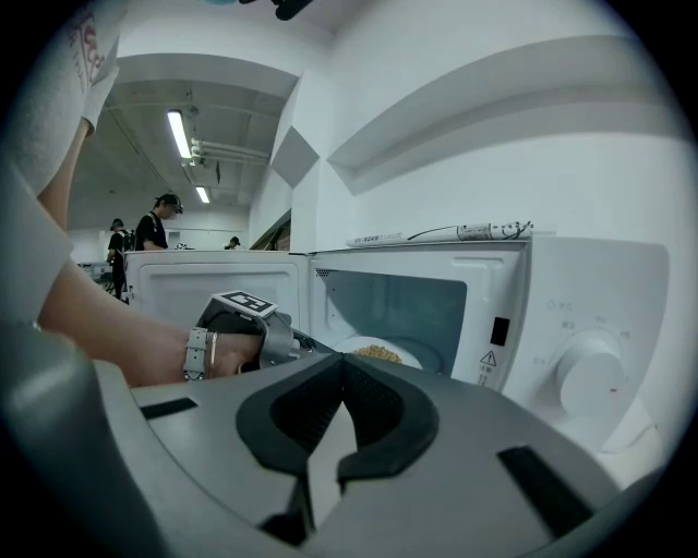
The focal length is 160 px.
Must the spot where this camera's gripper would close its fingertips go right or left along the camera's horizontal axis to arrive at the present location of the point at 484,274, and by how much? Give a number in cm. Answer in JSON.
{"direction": "right", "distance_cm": 11.5}

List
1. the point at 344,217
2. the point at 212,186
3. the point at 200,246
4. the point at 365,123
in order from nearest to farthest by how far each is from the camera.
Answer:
the point at 365,123 → the point at 344,217 → the point at 212,186 → the point at 200,246

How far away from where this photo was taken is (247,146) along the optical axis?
7.724 ft

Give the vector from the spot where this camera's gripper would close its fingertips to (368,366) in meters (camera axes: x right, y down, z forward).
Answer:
(0.018, 0.000, -0.016)

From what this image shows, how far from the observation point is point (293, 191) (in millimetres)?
974

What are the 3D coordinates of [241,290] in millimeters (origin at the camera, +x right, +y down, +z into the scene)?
(-203, 25, 279)

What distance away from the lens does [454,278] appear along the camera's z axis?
0.430 feet

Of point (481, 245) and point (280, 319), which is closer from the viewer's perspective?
point (481, 245)

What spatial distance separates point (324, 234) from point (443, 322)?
562mm

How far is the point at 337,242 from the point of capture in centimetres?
73.8

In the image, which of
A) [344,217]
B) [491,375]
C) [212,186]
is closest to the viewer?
[491,375]

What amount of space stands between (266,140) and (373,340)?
357.8 centimetres

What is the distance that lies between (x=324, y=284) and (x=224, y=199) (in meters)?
6.059

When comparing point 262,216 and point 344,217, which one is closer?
point 344,217

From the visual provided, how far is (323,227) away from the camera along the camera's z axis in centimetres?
69.9

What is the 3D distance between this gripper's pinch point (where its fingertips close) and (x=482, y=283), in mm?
124

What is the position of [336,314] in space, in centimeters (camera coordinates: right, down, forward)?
(-3.3, 9.6, 41.6)

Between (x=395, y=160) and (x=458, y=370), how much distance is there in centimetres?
70.5

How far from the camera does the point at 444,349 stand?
0.350 metres

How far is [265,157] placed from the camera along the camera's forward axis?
2.437m

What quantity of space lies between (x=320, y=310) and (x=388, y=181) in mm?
563

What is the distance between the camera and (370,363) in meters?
0.094

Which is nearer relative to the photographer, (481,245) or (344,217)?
(481,245)

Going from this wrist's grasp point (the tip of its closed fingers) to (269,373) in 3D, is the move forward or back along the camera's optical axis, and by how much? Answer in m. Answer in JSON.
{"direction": "back", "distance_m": 0.030}

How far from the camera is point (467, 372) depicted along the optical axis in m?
0.117

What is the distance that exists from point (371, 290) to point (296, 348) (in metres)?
0.326

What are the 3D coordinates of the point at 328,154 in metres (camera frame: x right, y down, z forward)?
(-0.093, -0.566, 0.652)
